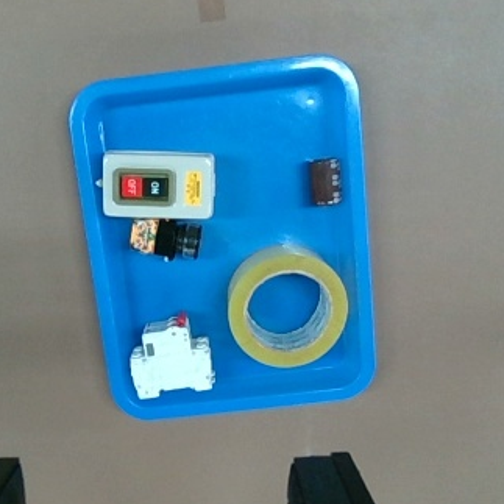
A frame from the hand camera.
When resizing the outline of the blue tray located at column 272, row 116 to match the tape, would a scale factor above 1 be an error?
yes
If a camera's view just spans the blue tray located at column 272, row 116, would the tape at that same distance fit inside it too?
yes
